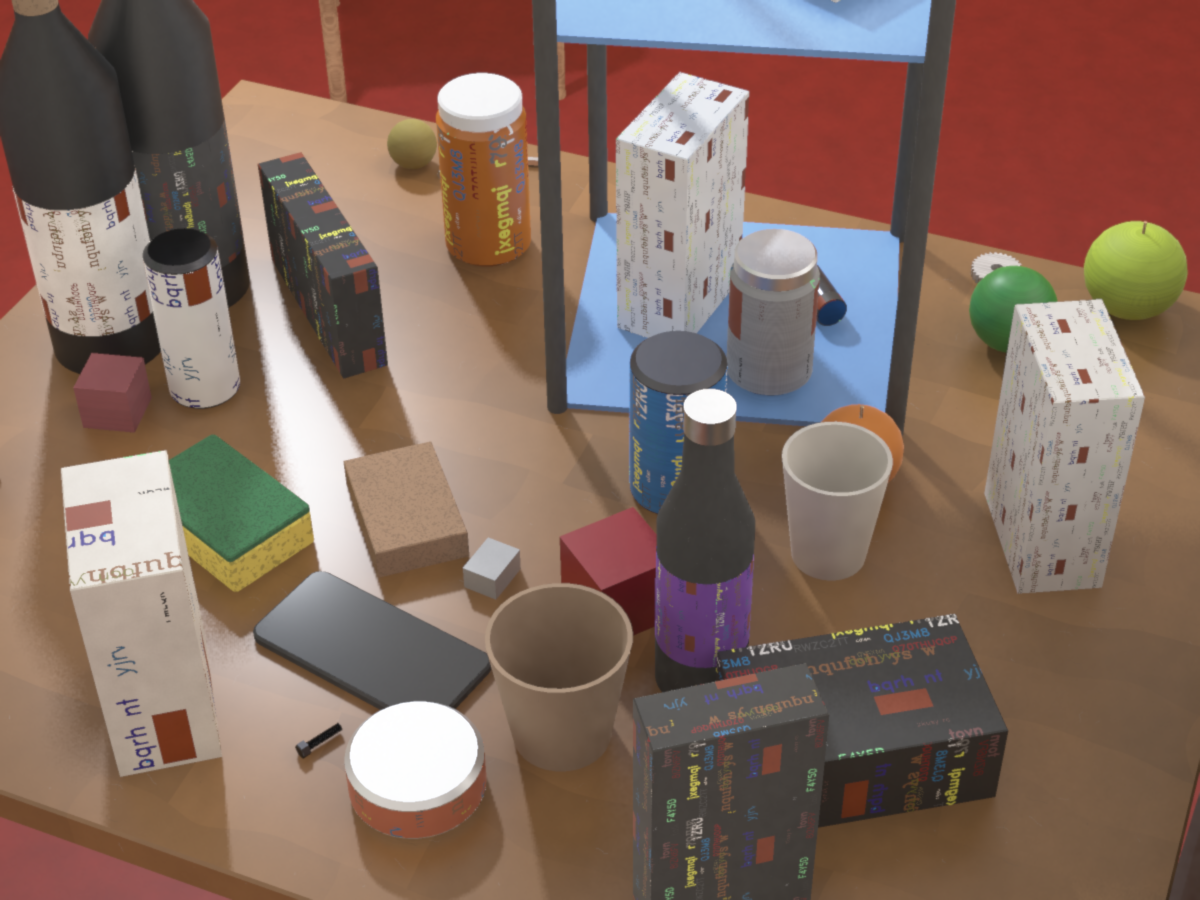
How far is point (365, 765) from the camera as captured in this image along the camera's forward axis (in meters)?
1.214

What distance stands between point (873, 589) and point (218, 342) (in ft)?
1.668

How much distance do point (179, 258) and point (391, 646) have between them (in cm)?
32.8

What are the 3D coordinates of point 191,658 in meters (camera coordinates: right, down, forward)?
(-0.243, 0.124, 1.200)

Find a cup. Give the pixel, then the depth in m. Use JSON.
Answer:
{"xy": [832, 517], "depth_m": 1.322}

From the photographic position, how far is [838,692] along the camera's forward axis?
121.5 centimetres

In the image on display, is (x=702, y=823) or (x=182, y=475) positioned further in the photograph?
(x=182, y=475)

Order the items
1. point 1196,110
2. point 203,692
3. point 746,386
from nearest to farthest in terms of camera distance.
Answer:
point 203,692 → point 746,386 → point 1196,110

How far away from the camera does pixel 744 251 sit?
1452 millimetres

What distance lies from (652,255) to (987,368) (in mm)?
272

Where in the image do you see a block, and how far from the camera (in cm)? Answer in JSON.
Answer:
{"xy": [491, 568], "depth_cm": 135.9}

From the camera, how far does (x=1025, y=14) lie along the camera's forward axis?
372.5cm

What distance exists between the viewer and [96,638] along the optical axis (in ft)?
3.840

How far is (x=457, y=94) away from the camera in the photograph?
5.133ft

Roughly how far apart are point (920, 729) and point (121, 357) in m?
0.666

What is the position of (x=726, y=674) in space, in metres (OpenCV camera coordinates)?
(0.077, 0.137, 1.226)

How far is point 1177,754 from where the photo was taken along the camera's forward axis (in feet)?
4.129

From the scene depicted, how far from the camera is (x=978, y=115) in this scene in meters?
3.475

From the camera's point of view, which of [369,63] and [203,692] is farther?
[369,63]
